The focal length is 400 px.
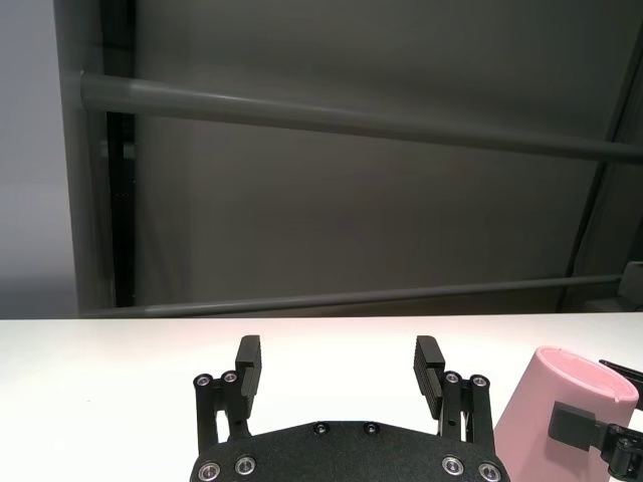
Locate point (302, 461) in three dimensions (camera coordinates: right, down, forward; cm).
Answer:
(-0.4, 5.5, 9.8)

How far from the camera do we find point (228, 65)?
75.0cm

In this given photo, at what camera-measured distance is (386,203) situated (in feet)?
3.18

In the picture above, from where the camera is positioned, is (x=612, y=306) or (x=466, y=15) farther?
(x=612, y=306)

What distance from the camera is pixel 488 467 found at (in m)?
0.09

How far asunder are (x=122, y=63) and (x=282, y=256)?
1.653ft

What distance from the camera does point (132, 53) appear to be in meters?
0.73

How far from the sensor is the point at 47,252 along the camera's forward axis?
0.43 meters

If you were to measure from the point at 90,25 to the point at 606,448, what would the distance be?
2.404 ft

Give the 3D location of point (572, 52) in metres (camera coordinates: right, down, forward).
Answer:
(0.669, -0.495, 1.027)

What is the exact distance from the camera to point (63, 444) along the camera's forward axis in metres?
0.26

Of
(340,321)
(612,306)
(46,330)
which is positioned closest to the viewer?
(46,330)

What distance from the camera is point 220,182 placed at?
81.6 centimetres

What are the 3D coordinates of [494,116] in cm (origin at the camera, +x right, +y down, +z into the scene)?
(45.6, -31.9, 101.0)

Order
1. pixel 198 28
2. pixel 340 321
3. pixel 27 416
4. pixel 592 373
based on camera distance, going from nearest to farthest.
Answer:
1. pixel 592 373
2. pixel 27 416
3. pixel 340 321
4. pixel 198 28

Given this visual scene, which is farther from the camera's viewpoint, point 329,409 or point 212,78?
point 212,78

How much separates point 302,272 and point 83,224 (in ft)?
1.73

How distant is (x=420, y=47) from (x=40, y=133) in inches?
30.29

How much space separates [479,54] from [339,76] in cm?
37.0

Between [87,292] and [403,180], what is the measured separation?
2.339ft

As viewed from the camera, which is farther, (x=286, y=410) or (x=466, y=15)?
(x=466, y=15)

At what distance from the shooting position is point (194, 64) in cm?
73.2

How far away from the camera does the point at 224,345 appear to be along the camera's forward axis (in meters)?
0.39
